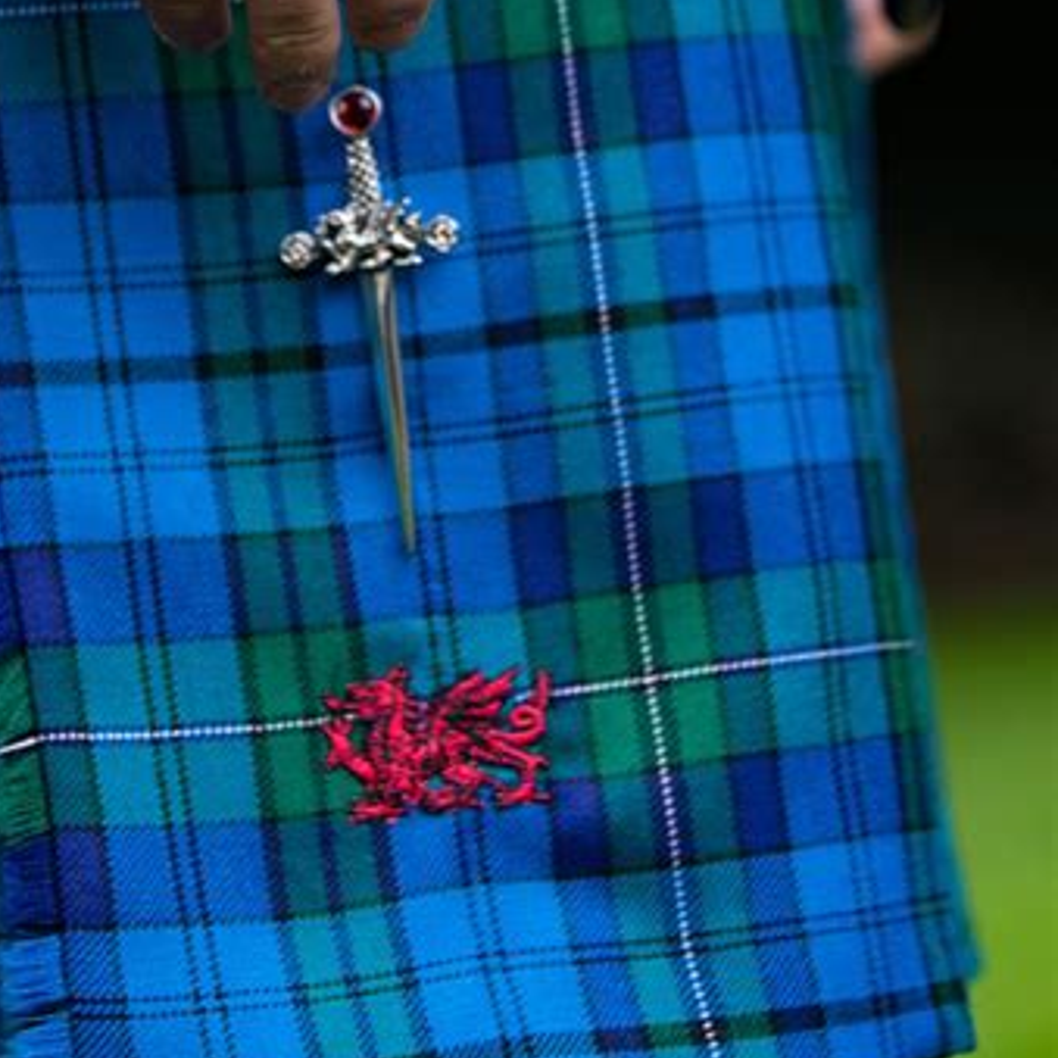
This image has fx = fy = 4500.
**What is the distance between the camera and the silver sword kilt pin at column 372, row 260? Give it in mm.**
Looks like 962 mm.

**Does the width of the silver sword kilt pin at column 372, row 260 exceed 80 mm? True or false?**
false

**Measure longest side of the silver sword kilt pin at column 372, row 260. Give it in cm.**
Looks like 10.0 cm.

